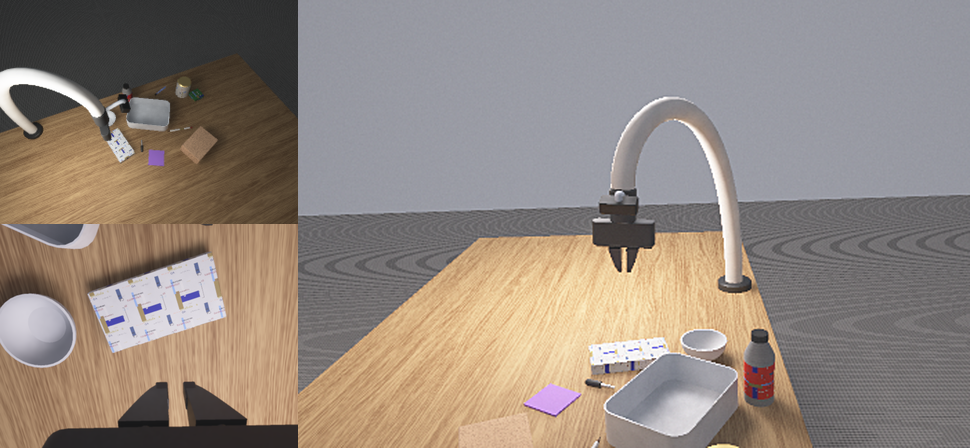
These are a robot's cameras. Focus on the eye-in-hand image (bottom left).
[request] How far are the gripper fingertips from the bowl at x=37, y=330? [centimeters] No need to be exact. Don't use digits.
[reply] Twenty-five centimetres.
